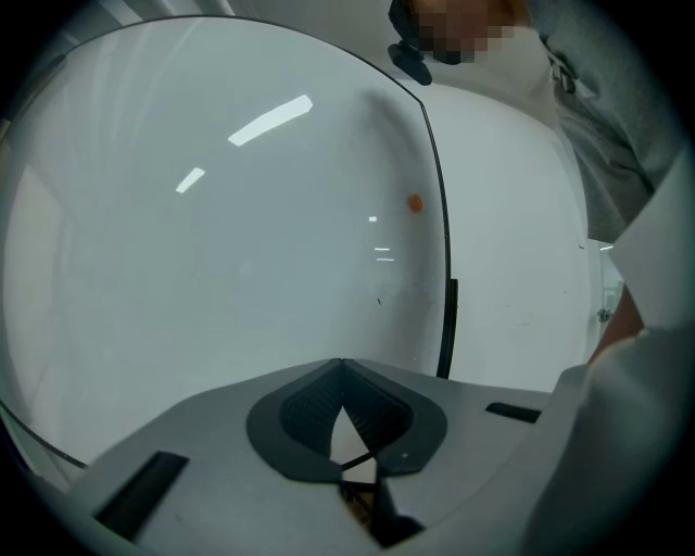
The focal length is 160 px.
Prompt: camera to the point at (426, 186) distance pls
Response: 0.291 m or so.

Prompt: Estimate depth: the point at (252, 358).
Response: Estimated at 0.132 m.

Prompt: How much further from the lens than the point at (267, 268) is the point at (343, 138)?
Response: The point at (343, 138) is 0.046 m farther back.

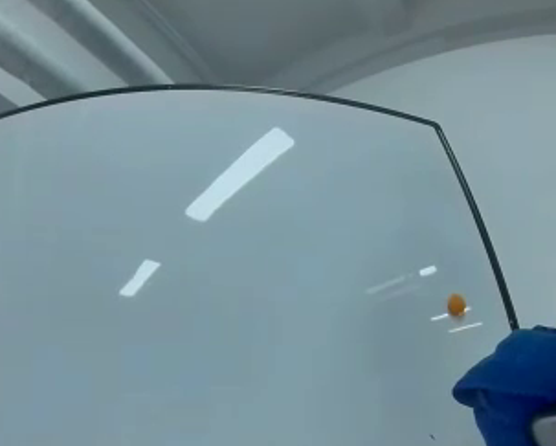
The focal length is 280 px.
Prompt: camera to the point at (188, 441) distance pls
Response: 0.210 m or so.

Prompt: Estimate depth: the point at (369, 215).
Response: Estimated at 0.391 m.

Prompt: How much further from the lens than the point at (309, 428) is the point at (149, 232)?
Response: The point at (149, 232) is 0.128 m farther back.

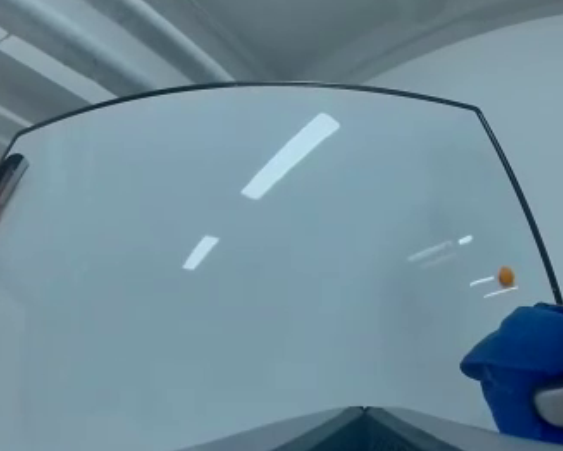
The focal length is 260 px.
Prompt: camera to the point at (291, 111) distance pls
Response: 0.491 m or so.

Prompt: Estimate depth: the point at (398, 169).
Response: Estimated at 0.404 m.

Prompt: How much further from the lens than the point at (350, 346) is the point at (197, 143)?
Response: The point at (197, 143) is 0.190 m farther back.

